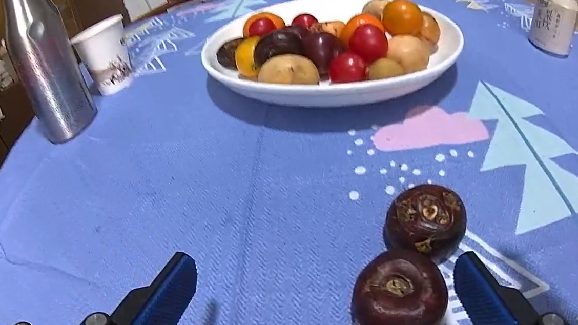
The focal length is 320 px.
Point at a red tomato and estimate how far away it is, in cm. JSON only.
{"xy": [347, 67], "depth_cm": 22.9}
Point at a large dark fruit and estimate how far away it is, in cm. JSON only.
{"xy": [401, 294], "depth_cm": 12.0}
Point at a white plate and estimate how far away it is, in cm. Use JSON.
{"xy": [333, 7], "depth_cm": 37.1}
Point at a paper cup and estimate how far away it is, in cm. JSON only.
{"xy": [99, 46], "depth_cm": 27.2}
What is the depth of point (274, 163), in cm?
20.7
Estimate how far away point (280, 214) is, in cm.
17.7
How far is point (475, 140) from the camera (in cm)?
21.0
